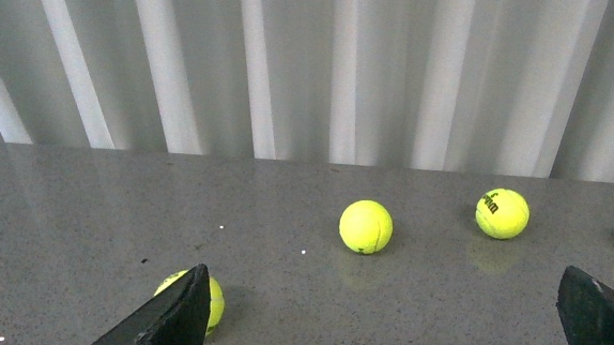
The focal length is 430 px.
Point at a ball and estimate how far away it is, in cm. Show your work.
Position in the image: (365, 220)
Edge pixels: (365, 200), (365, 254)
Size in pixels = 254 - 200 = 54 px
Real size ≈ 6.7 cm
Distance from the camera = focal length × real size / size in pixels = 430 × 6.7 / 54 = 53.4 cm
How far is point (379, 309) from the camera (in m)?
0.471
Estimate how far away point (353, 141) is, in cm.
73.6
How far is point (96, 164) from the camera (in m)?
0.725
